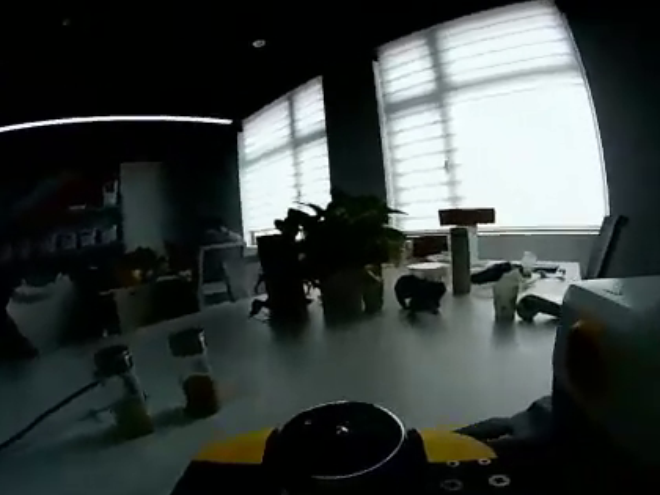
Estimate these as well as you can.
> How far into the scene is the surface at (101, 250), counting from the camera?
389.1 cm
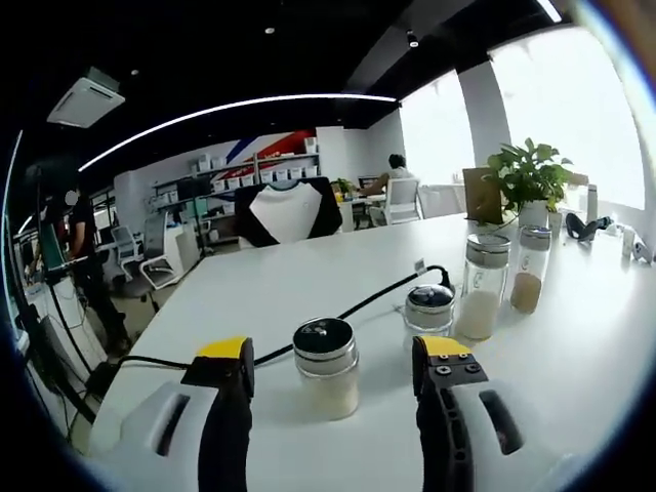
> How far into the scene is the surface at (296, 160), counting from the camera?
454.0 cm
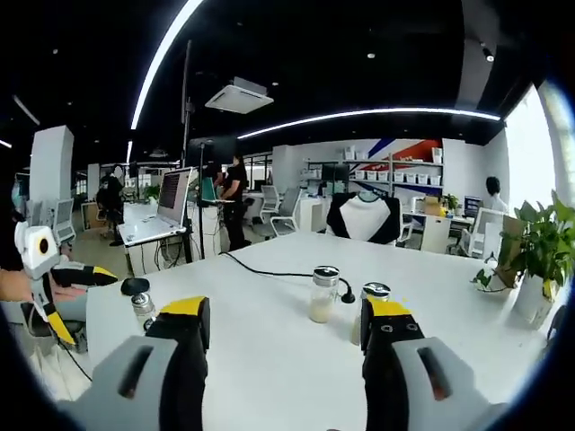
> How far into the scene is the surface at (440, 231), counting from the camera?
186.9 cm
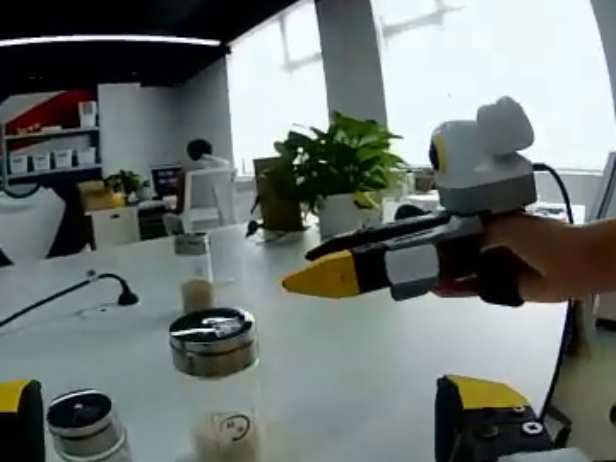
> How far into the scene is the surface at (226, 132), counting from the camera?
436.4 cm
